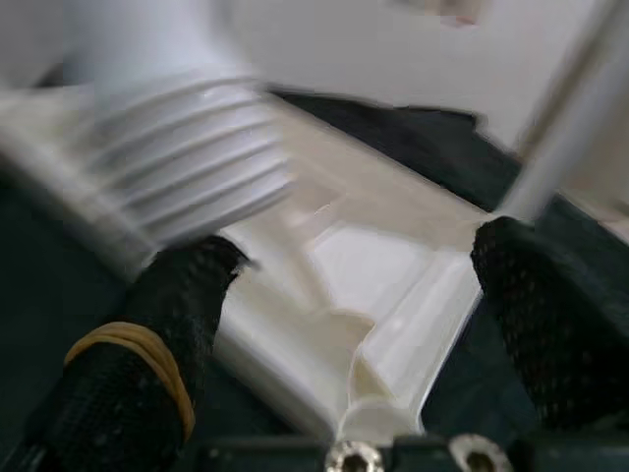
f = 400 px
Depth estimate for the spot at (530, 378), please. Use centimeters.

The camera is 7.5 cm from the spot at (530, 378).

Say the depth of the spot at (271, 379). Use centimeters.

24.6 cm.

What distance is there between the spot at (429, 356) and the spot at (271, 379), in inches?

My estimate is 4.8 in.

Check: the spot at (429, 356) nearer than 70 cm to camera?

yes

